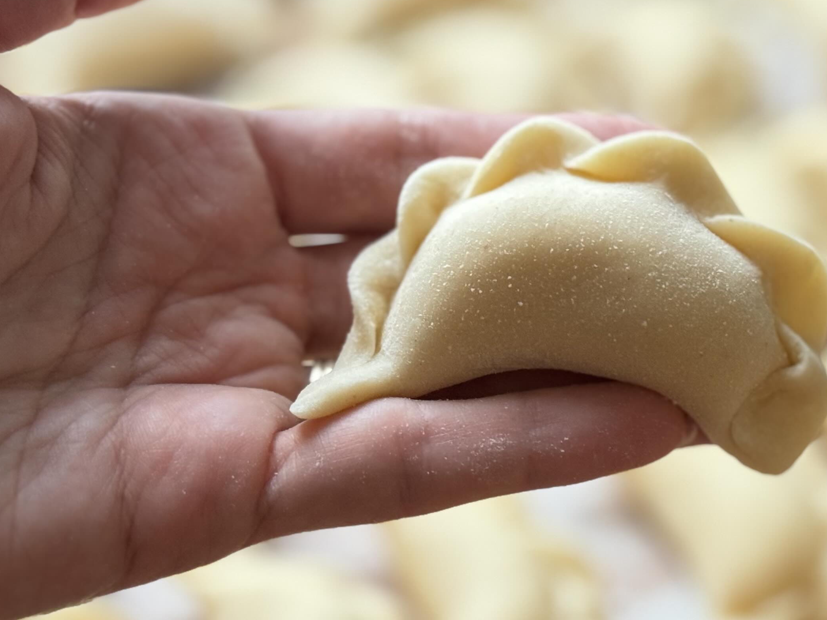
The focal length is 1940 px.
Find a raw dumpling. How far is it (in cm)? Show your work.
Position in the image: (590, 290)
Opposite edges: (356, 261), (824, 318)
Size in the image = sqrt((824 - 356)^2 + (318 - 261)^2) = 471 px
Real size ≈ 7.7 cm
Distance from the camera = focal length * real size / size in the image = 1940 * 7.7 / 471 = 31.7 cm
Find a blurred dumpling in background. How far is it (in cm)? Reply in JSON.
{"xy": [157, 35], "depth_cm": 49.1}
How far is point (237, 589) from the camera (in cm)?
37.3
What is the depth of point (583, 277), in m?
0.31
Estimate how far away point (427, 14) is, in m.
0.52
